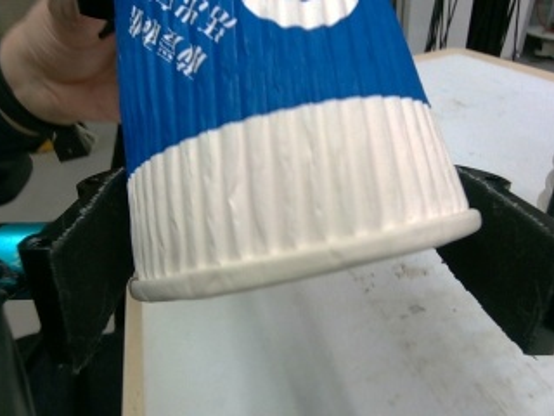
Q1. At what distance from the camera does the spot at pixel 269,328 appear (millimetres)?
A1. 226 millimetres

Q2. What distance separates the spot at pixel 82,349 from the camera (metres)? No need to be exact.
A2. 0.07 metres

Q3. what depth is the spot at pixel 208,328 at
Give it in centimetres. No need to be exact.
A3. 23 centimetres

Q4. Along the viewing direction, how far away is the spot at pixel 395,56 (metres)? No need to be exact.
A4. 0.07 metres

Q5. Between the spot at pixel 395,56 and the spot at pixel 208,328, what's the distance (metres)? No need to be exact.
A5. 0.20 metres

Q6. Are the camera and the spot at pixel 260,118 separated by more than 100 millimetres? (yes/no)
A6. No

